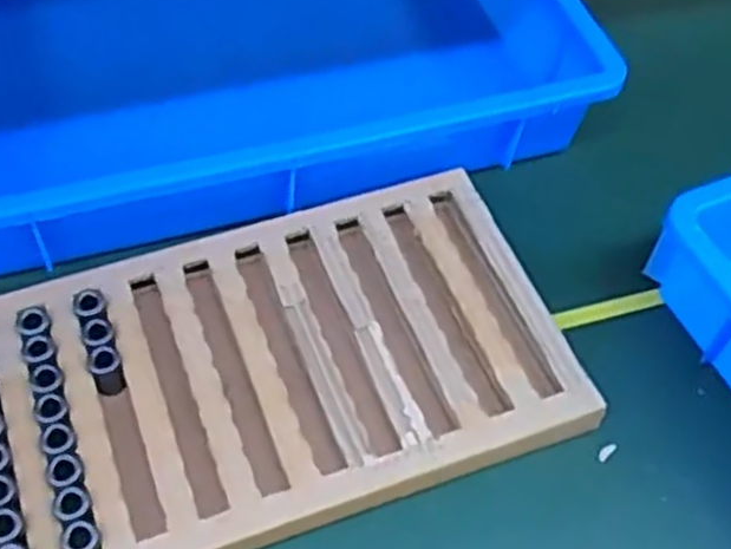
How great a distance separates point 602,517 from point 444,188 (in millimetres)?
208

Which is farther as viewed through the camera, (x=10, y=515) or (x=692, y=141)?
(x=692, y=141)

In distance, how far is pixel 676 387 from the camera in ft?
1.696

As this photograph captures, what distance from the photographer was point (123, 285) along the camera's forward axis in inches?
19.30

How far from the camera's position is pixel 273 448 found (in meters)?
0.452

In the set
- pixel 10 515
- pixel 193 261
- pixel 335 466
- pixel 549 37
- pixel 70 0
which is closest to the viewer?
pixel 10 515

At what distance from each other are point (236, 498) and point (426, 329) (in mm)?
139

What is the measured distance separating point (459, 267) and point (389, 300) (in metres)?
0.049

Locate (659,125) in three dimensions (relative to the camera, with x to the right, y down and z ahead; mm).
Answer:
(207, -106, 635)

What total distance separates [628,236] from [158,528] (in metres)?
0.337

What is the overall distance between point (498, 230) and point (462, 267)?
36 millimetres

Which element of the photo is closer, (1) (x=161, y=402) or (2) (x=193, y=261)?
(1) (x=161, y=402)

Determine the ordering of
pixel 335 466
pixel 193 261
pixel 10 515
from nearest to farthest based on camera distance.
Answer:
pixel 10 515
pixel 335 466
pixel 193 261

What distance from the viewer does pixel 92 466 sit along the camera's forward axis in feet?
1.409

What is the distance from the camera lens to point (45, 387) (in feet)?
1.463

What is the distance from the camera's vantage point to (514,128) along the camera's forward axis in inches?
22.08

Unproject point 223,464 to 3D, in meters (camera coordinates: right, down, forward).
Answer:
(-0.071, 0.095, 0.443)

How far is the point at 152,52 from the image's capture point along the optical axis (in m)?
0.644

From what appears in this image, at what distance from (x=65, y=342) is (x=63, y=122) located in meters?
0.195

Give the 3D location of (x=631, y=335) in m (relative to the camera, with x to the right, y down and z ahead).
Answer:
(0.155, 0.035, 0.531)

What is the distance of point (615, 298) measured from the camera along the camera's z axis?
1.775ft

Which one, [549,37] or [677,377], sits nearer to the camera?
[677,377]

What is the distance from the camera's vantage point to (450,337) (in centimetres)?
49.5
